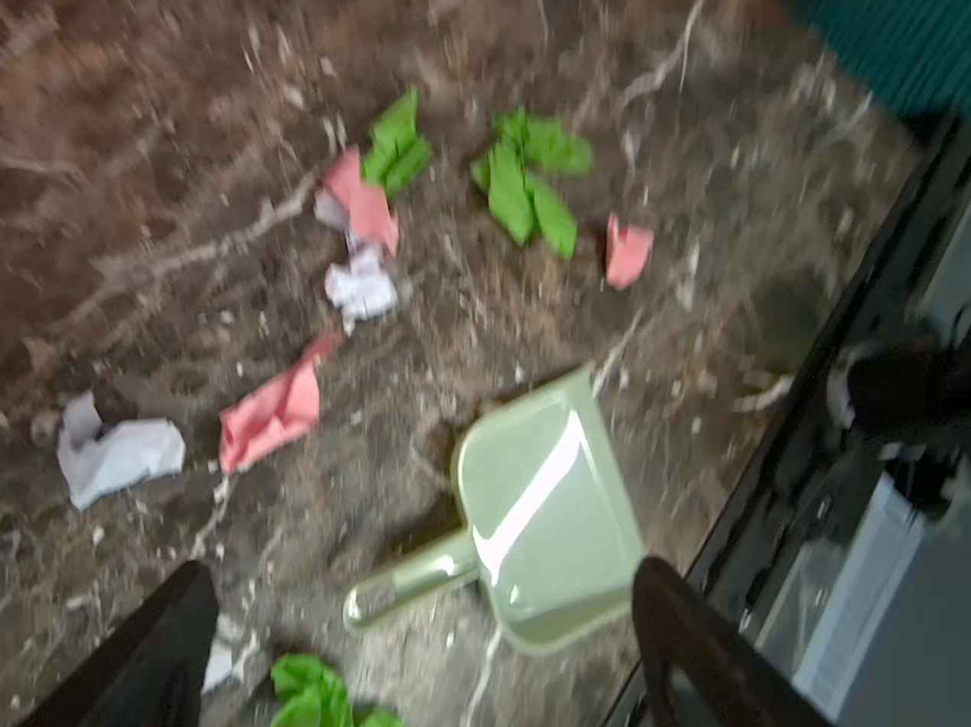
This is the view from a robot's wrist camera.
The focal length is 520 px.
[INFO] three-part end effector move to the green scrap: left: 5 centimetres, down: 19 centimetres, forward: 7 centimetres
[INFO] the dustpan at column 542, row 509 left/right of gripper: right
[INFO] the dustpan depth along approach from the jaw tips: 16 centimetres
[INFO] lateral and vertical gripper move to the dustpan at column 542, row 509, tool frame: right: 8 centimetres, down: 16 centimetres
